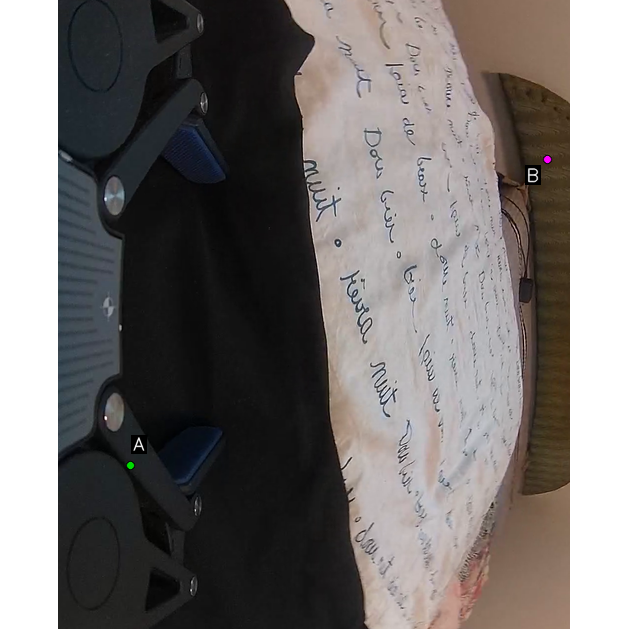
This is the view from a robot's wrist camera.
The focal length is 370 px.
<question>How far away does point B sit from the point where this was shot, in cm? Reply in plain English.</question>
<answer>I'd estimate 94.5 cm.</answer>
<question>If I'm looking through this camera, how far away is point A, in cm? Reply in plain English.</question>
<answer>Estimated at 6.4 cm.</answer>
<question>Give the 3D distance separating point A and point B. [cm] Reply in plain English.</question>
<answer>Roughly 130.4 cm in a straight line.</answer>
